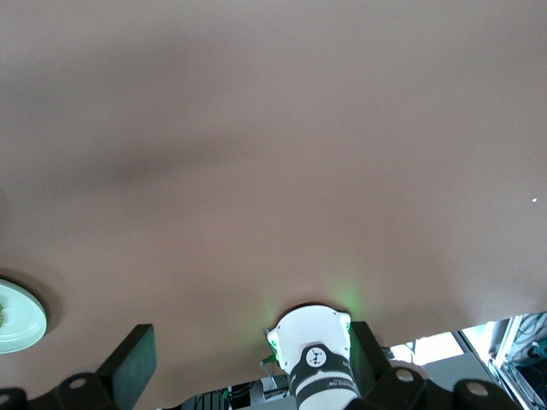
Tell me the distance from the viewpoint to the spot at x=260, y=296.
672 mm

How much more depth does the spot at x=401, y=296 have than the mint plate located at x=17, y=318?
136 mm

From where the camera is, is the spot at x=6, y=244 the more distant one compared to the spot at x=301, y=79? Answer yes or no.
Yes

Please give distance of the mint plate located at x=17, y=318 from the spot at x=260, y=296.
446 mm

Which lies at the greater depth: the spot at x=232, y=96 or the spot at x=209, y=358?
The spot at x=209, y=358

